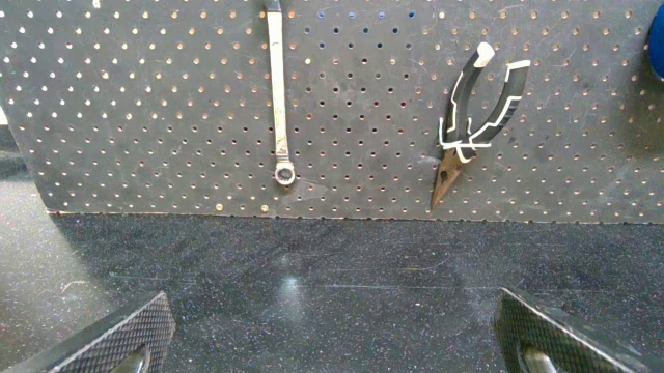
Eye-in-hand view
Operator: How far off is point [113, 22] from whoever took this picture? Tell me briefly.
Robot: From the lens, point [113, 22] is about 299 mm away.
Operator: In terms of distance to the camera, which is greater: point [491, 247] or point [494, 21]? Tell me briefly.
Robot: Between point [491, 247] and point [494, 21], the one lying at greater depth is point [491, 247].
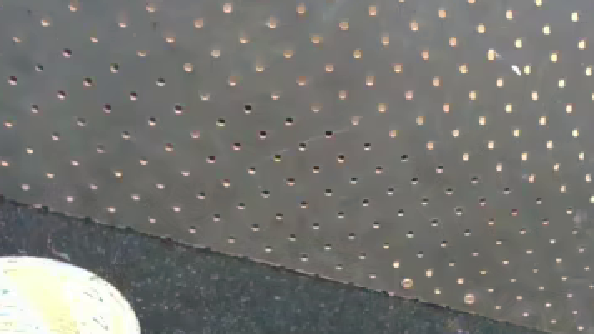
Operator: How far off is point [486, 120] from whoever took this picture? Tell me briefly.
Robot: From the lens, point [486, 120] is about 334 mm away.
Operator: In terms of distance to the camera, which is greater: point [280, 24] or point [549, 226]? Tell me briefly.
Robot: Between point [280, 24] and point [549, 226], the one lying at greater depth is point [549, 226].
